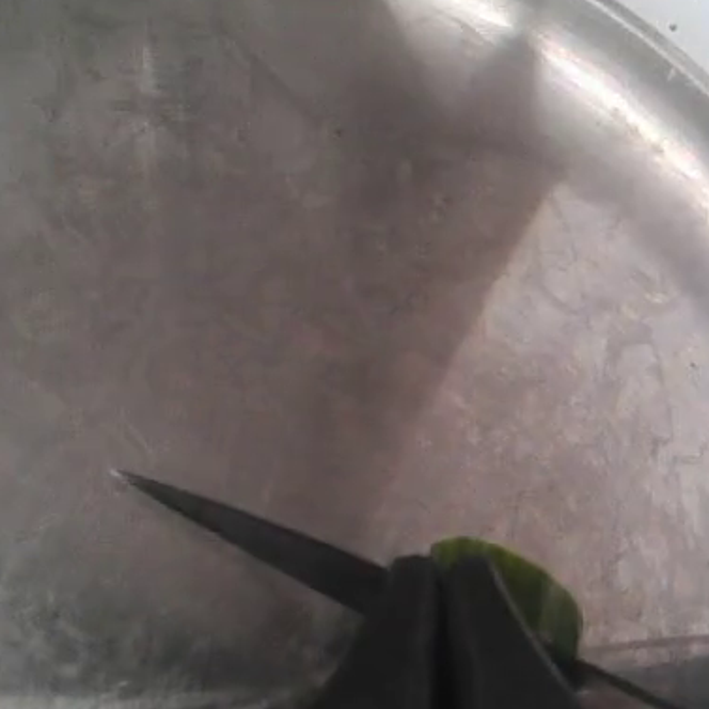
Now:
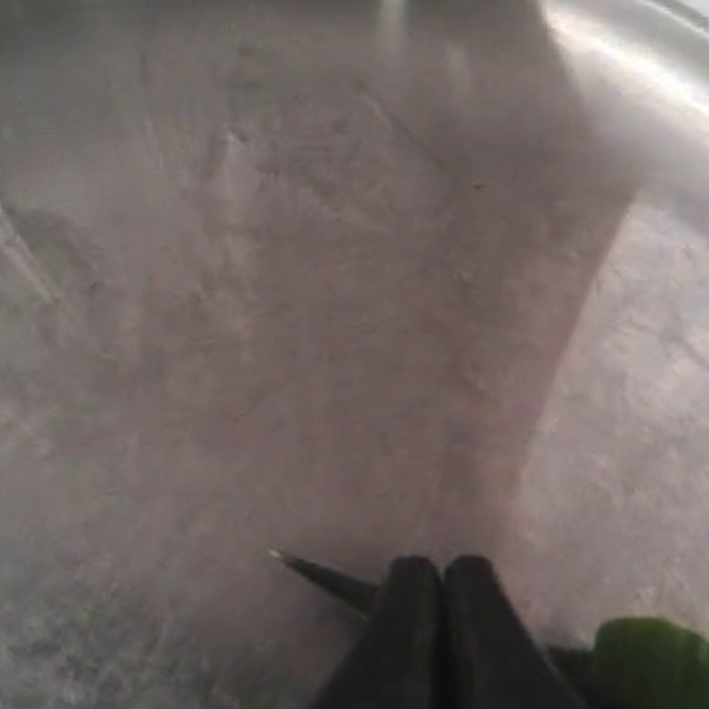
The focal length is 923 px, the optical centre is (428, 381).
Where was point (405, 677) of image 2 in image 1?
on the gripper
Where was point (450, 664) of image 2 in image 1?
on the gripper
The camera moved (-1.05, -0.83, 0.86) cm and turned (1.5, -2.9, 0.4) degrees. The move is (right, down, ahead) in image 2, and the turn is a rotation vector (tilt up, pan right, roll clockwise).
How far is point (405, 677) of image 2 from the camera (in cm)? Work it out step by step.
Match in image 1: it moves with the camera, so can't triangulate
Estimated depth ≈ 8.7 cm
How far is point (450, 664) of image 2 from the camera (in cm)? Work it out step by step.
Match in image 1: it moves with the camera, so can't triangulate
Estimated depth ≈ 9.2 cm
